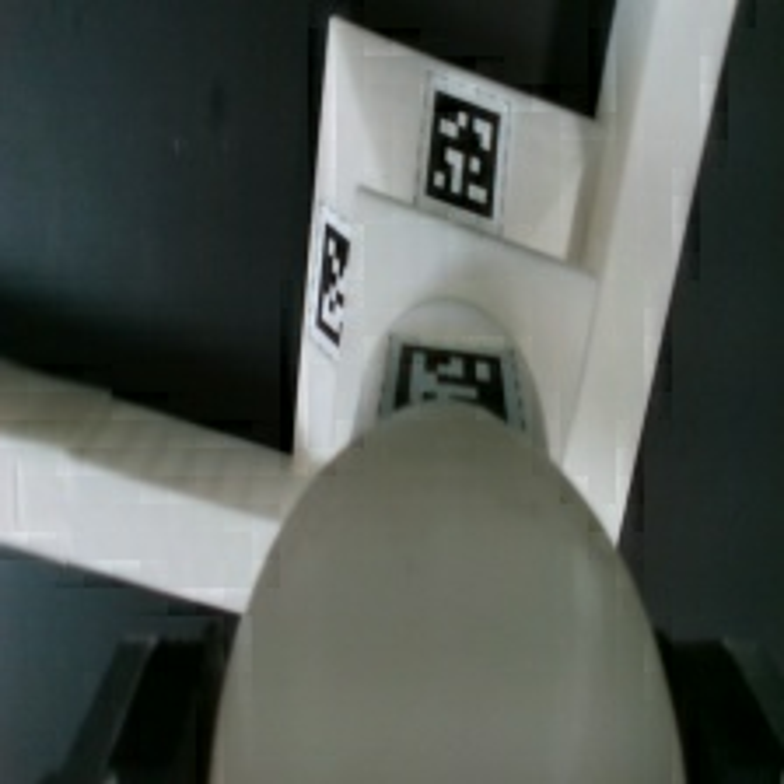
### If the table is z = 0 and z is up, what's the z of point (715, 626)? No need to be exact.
0.00 metres.

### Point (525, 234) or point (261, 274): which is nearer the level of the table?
Point (261, 274).

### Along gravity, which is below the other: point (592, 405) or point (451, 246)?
Point (592, 405).

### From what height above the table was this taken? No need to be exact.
0.19 metres.

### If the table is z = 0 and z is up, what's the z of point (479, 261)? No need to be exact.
0.06 metres.

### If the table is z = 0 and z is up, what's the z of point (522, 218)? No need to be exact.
0.02 metres.

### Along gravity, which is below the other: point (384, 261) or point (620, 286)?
Point (620, 286).

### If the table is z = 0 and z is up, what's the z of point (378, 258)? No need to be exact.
0.06 metres.

